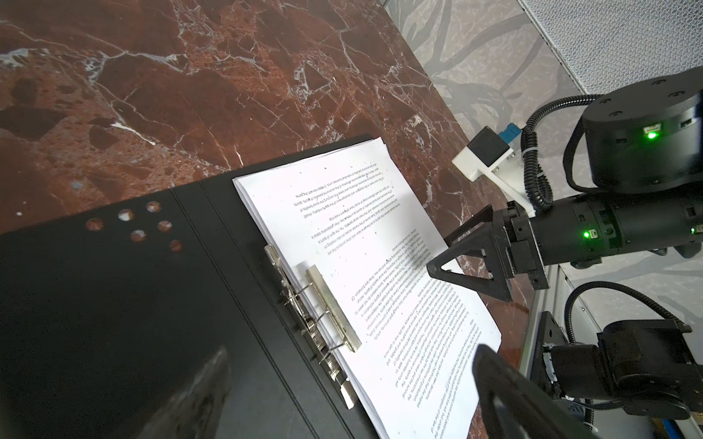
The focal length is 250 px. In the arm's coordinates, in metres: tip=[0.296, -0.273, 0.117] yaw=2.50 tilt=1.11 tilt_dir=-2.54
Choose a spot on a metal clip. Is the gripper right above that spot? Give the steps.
Metal clip: at (330, 308)
Going straight down, the gripper lands at: (265, 369)
Offset right in the image ≈ 0.037 m
Offset up in the image ≈ 0.039 m
Image right, in the arm's axes = (cos(yaw), sin(yaw)) = (cos(2.50), sin(2.50)) = (-0.801, 0.598)
Image up, in the arm's axes = (-sin(yaw), cos(yaw)) = (-0.598, -0.801)
Move = offset right × image right + offset up × image up = 0.037 × (-0.801, 0.598) + 0.039 × (-0.598, -0.801) = (-0.053, -0.009) m
Target = tip + move = (0.296, -0.273) + (-0.053, -0.009) = (0.243, -0.282) m
Distance to move = √((-0.053)² + (-0.009)²) = 0.054 m
Lined up (within 0.02 m)? 0.054 ≥ 0.02, so no
